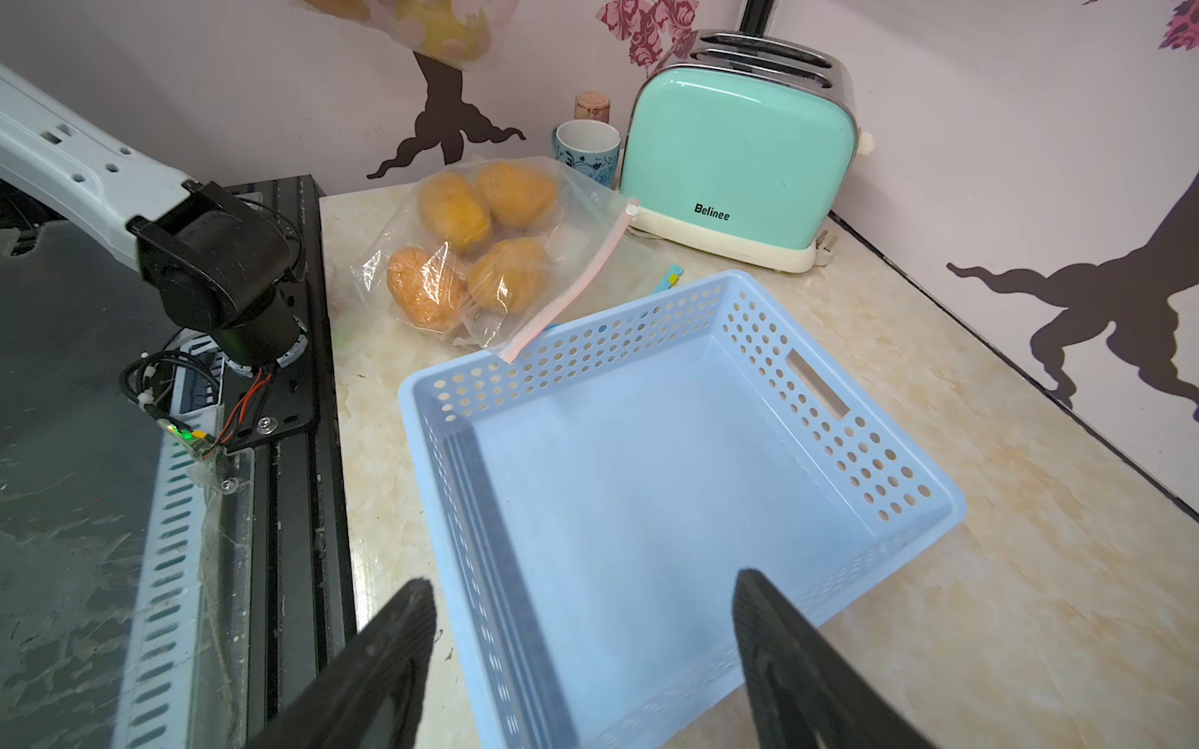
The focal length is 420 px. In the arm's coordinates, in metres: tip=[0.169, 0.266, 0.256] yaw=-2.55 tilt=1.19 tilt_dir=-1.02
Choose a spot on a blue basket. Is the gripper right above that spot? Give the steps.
Blue basket: at (842, 414)
Going straight down, the gripper lands at: (555, 705)
Offset right in the picture ≈ 0.240 m
Offset up in the picture ≈ 0.189 m
Picture right, in the arm's axes = (cos(yaw), sin(yaw)) = (cos(-2.55), sin(-2.55)) = (-0.830, -0.558)
Picture up, in the arm's axes = (-sin(yaw), cos(yaw)) = (0.558, -0.830)
Move = offset right * picture right + offset up * picture up = 0.240 * (-0.830, -0.558) + 0.189 * (0.558, -0.830) = (-0.094, -0.291) m
New position = tip + move = (0.169, 0.266) + (-0.094, -0.291) = (0.075, -0.025) m
Distance to move = sqrt((-0.094)^2 + (-0.291)^2) = 0.306 m
Lined up (within 0.02 m)? 0.306 >= 0.02, so no
